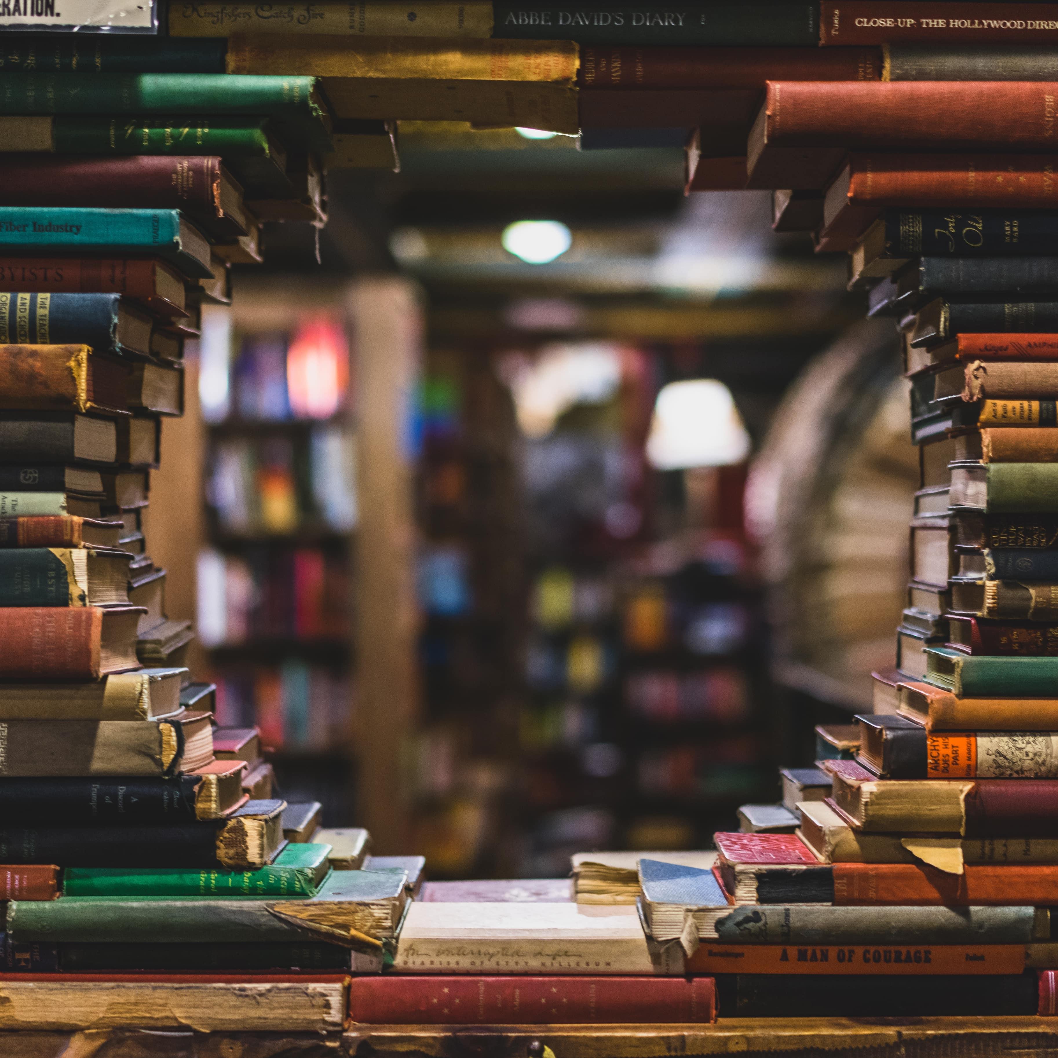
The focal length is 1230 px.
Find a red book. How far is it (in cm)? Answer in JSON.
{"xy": [533, 1000], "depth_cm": 78.5}
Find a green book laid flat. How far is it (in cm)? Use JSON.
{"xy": [225, 918], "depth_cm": 77.9}
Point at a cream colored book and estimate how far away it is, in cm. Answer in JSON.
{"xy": [527, 941], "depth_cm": 79.6}
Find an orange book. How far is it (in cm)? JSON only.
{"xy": [855, 960], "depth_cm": 78.4}
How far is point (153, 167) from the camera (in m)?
0.787
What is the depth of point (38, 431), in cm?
77.6
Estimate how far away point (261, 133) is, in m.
0.789
